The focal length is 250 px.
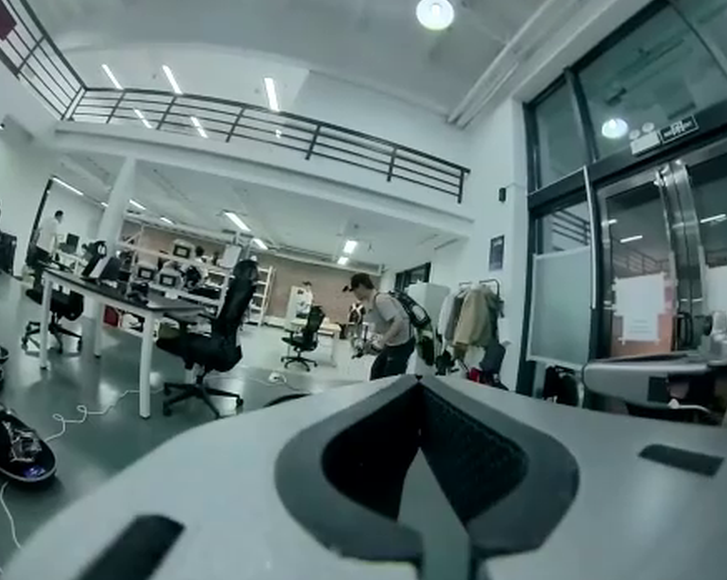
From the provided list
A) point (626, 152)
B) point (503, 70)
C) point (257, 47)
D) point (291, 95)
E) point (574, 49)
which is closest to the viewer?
point (626, 152)

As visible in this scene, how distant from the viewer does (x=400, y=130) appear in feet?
12.621

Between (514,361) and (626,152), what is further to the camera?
(514,361)

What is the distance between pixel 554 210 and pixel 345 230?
151.04 inches

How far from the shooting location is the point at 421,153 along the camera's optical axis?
3.825 m

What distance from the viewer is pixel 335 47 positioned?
3.159 m

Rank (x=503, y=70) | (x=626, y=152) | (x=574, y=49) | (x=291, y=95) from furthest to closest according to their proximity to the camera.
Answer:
(x=291, y=95) > (x=503, y=70) > (x=574, y=49) > (x=626, y=152)

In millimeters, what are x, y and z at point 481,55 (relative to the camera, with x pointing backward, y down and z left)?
(-2628, -3721, -1723)

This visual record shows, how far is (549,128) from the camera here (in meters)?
2.462

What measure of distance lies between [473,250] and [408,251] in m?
2.409

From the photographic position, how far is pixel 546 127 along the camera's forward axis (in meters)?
2.525

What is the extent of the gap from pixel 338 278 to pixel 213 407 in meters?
6.269

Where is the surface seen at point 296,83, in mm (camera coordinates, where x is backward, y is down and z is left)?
(-4754, -4727, 1789)

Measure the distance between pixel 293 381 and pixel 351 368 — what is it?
7.131 feet

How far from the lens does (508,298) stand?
2.658m

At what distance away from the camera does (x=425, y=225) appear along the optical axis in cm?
364.0

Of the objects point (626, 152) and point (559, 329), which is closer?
point (626, 152)

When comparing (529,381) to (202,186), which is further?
(202,186)

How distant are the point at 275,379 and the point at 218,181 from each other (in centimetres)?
290.2

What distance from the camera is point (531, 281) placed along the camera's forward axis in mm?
2660

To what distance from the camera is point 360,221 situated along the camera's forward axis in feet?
14.090

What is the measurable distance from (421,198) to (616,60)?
3.314 m

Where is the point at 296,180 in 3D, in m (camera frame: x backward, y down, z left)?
(-3.323, -1.507, 0.976)
